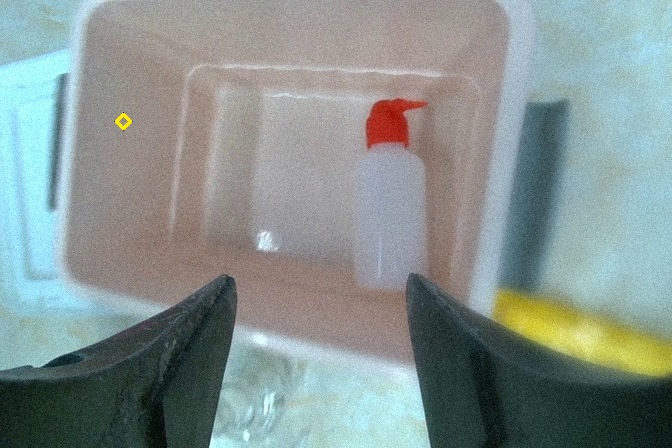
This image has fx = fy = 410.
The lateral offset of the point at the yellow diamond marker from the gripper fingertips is 0.156 m left.
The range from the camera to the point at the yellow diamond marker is 0.308 m.
